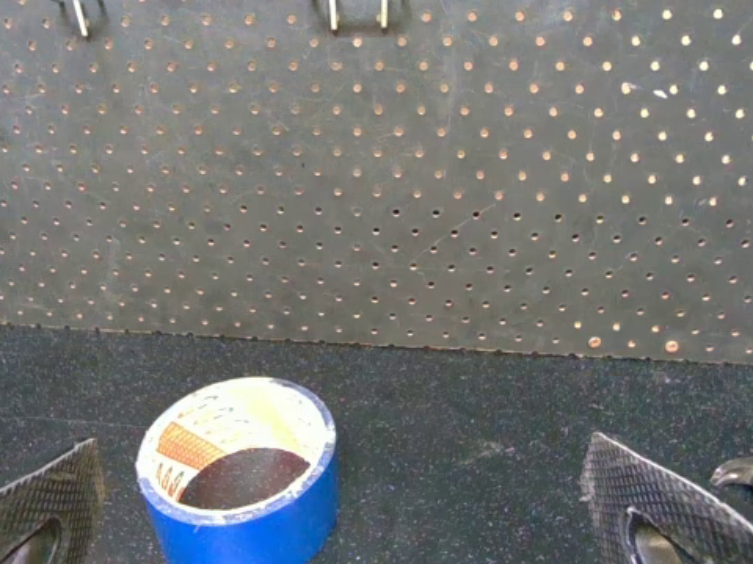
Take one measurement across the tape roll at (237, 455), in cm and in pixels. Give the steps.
True size ≈ 8.8 cm
Edges: (137, 470), (334, 470)
Apparent size = 334 − 137 = 197 px
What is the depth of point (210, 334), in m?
0.394
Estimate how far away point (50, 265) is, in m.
0.386
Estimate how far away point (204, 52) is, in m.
0.305
